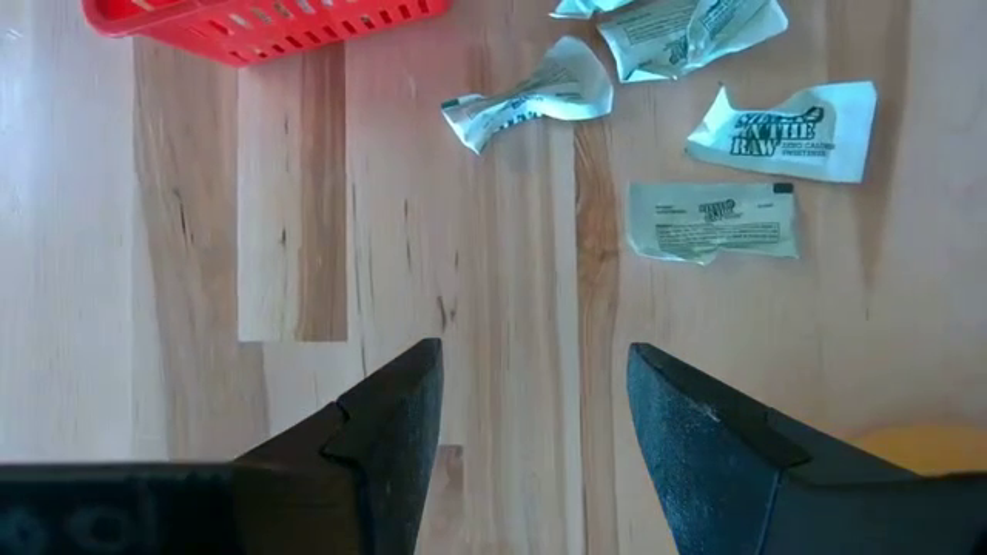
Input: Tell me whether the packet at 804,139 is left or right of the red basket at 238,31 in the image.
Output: right
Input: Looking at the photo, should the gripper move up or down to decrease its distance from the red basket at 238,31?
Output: up
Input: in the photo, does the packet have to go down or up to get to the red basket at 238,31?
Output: up
